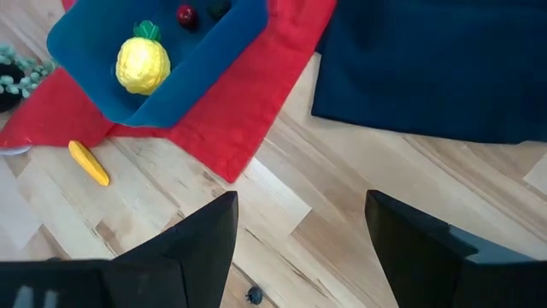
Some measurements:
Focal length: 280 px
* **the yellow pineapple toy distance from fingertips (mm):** 225
